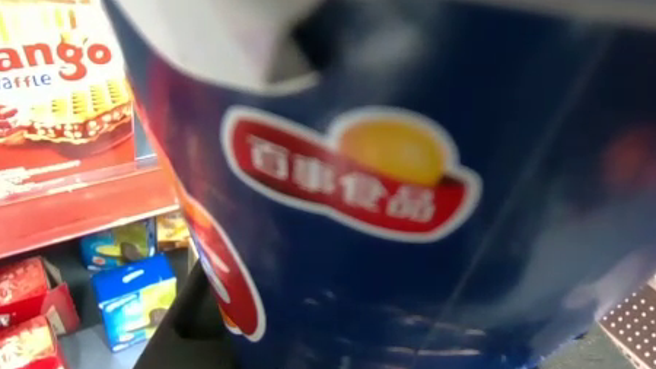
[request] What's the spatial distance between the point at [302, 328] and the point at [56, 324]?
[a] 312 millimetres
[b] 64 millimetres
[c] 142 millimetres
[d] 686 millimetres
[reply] [d]
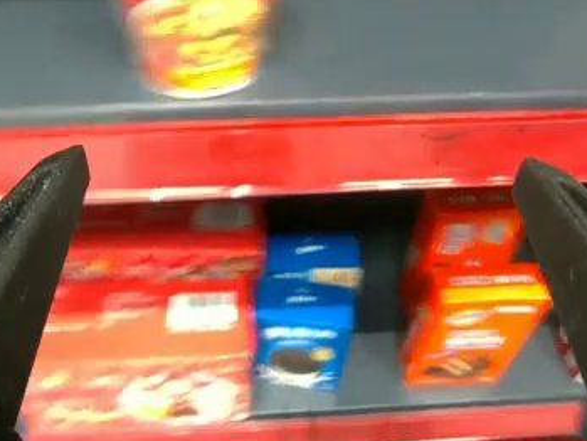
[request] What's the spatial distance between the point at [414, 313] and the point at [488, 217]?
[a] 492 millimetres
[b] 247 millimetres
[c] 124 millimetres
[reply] [c]
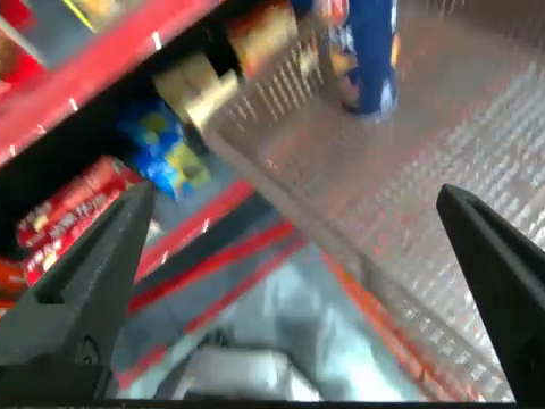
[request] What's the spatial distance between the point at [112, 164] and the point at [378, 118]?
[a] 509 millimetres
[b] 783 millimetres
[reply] [a]
